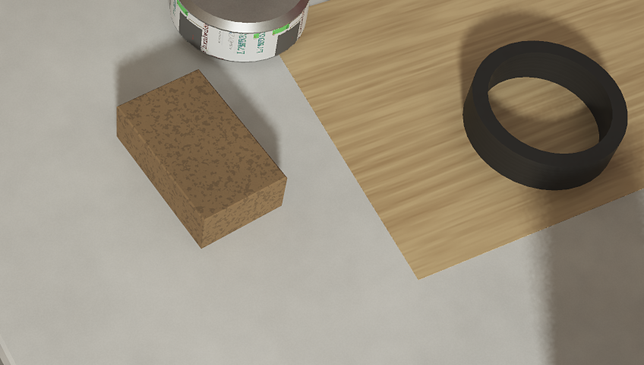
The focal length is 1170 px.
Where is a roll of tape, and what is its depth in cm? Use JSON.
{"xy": [565, 74], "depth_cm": 72.9}
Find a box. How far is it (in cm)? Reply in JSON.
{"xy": [200, 157], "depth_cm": 63.3}
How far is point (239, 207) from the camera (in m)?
0.626
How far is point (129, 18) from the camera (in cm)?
72.0
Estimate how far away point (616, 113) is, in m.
0.699
